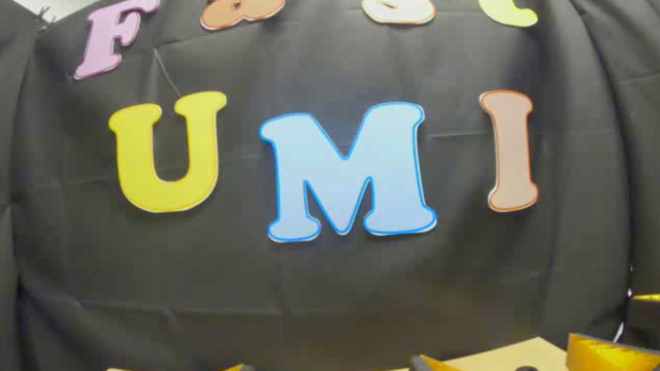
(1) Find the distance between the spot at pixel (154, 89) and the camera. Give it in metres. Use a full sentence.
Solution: Measured from the camera, the spot at pixel (154, 89) is 0.715 m away.
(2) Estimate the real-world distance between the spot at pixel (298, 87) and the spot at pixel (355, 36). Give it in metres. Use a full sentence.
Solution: Measured in 3D, the distance from the spot at pixel (298, 87) to the spot at pixel (355, 36) is 0.209 m.
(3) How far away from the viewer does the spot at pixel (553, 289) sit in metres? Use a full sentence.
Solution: The estimated depth of the spot at pixel (553, 289) from the camera is 0.708 m.
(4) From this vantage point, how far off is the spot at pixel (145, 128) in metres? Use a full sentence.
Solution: From the viewpoint of this photo, the spot at pixel (145, 128) is 0.703 m away.
